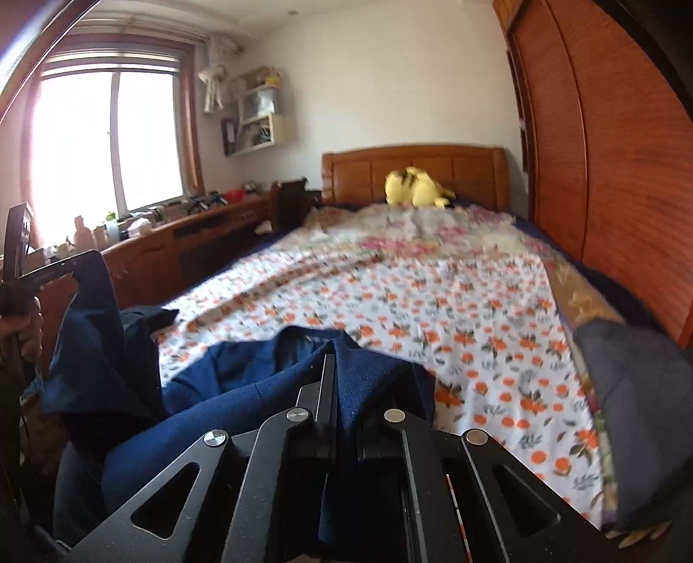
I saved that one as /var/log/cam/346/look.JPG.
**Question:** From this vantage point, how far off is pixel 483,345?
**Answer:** Around 1.5 ft.

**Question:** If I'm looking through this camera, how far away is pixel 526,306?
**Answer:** Around 1.7 ft.

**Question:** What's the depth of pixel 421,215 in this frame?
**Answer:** Around 4.7 ft.

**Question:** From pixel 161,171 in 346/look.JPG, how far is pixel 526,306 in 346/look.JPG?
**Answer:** Around 7.4 ft.

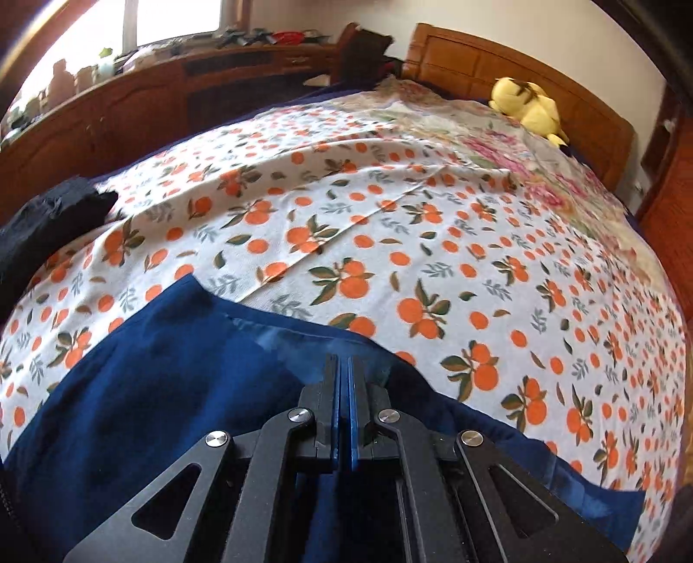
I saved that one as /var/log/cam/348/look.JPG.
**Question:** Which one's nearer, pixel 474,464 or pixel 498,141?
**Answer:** Pixel 474,464.

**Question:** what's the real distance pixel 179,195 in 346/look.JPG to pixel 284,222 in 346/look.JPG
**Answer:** Around 3.2 ft.

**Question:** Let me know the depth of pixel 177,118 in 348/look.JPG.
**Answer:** Around 2.3 ft.

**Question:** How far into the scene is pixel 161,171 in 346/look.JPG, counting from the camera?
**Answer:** Around 5.0 ft.

